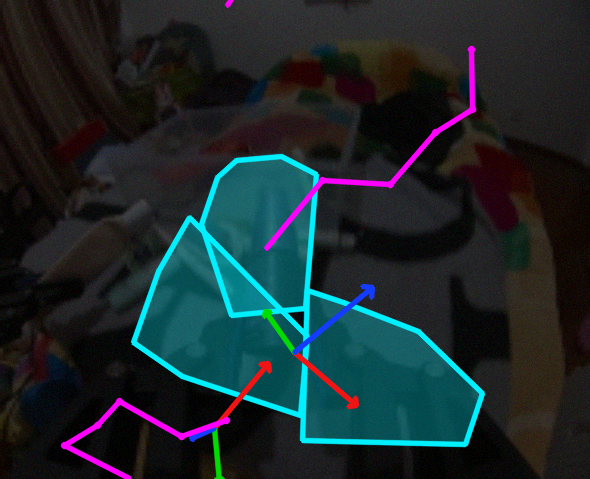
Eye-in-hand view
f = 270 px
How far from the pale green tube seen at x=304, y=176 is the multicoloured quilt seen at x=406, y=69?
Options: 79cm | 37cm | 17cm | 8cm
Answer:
79cm
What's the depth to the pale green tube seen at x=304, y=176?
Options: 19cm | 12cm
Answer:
19cm
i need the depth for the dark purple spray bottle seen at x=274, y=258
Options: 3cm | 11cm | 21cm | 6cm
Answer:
11cm
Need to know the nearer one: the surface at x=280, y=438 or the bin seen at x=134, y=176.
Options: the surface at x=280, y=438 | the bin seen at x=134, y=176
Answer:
the surface at x=280, y=438
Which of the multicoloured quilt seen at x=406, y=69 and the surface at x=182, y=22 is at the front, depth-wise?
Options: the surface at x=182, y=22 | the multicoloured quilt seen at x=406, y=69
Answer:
the multicoloured quilt seen at x=406, y=69
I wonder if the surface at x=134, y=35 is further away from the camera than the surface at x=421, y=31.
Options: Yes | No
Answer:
Yes
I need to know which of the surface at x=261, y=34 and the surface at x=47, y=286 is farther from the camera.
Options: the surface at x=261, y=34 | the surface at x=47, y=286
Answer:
the surface at x=261, y=34
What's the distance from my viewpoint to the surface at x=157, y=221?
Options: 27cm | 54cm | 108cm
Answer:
27cm
